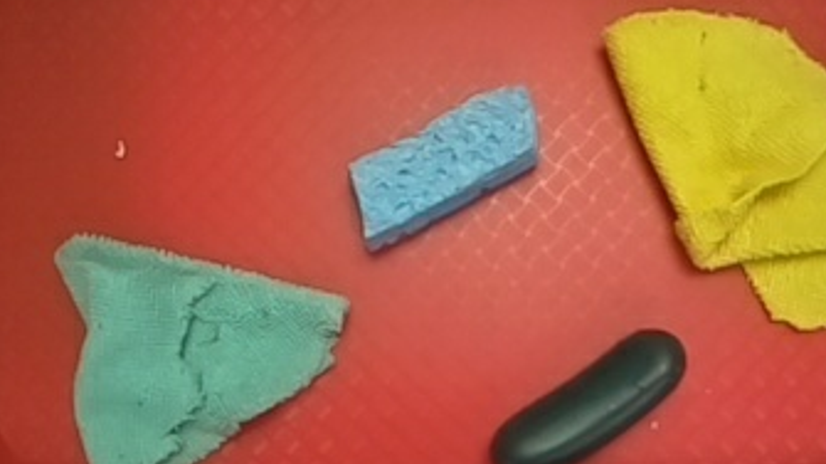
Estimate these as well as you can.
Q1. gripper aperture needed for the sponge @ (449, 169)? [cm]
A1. I'd put it at 2.9cm.

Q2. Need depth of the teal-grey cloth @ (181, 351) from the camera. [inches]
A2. 10.7in from the camera.

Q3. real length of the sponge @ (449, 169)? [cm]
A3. around 6.5cm

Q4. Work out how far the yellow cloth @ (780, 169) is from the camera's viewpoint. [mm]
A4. Close to 271mm.

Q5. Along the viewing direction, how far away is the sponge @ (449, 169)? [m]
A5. The camera is 0.267m from the sponge @ (449, 169).

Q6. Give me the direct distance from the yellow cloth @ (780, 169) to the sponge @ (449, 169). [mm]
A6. 110mm

